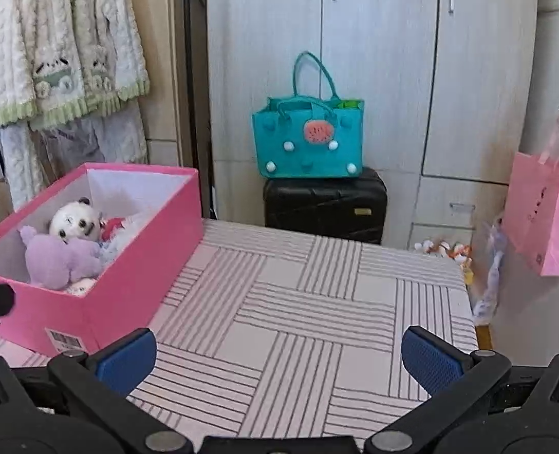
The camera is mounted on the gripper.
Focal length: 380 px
The depth of the surface at <288, 374> is 36.3 centimetres.
The vector from the surface at <3, 110> to the surface at <151, 180> has a length of 62.5 centimetres.
The camera sees the surface at <151, 180> at a depth of 54.4 centimetres.
Between the surface at <435, 274> and the surface at <484, 175>, the lens is nearest to the surface at <435, 274>.
